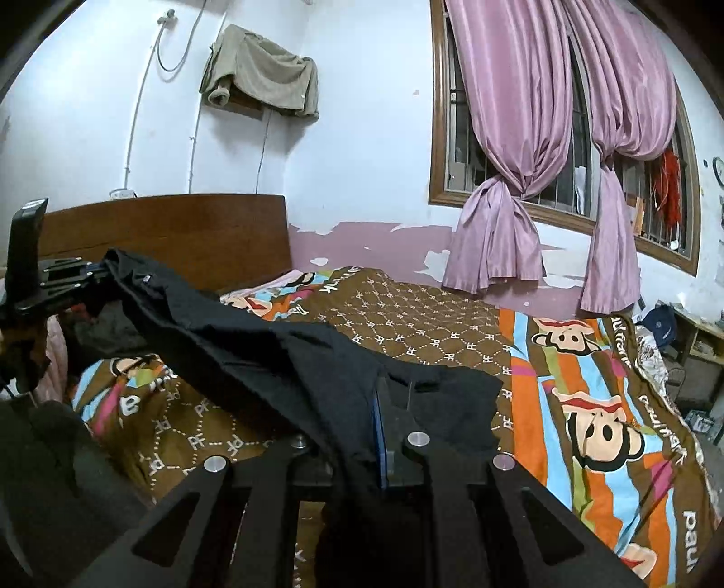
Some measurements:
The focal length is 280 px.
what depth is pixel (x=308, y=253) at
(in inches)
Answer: Approx. 65.7 in
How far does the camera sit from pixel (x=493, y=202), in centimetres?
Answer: Approx. 110.0 cm
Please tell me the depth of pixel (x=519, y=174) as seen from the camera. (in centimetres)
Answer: Approx. 102.6 cm
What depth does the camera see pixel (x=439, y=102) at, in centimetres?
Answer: Approx. 107.9 cm
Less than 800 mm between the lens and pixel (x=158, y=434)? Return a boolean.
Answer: True
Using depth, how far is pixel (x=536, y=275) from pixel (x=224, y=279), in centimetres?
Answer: Approx. 147.7 cm
